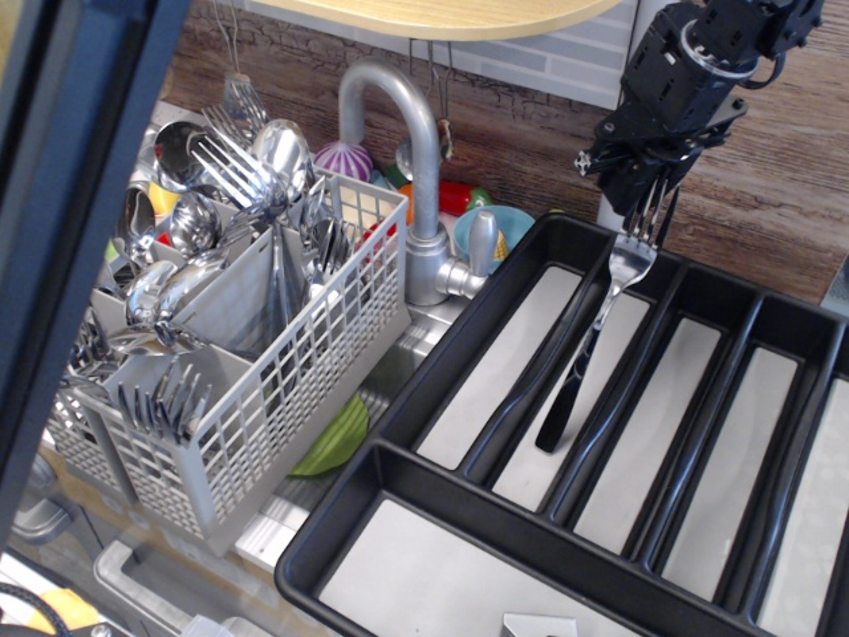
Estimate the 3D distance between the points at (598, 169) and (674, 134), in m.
0.041
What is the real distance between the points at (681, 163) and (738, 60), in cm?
7.6
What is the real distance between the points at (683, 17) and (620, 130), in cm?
6.2
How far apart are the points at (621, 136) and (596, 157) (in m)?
0.018
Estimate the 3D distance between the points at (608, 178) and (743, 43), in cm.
11.5
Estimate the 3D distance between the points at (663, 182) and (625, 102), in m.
0.059
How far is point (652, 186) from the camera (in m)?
0.465
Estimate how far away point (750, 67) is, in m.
0.385
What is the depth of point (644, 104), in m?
0.424
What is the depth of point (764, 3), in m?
0.354
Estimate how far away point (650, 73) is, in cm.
41.4
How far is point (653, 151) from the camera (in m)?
0.427
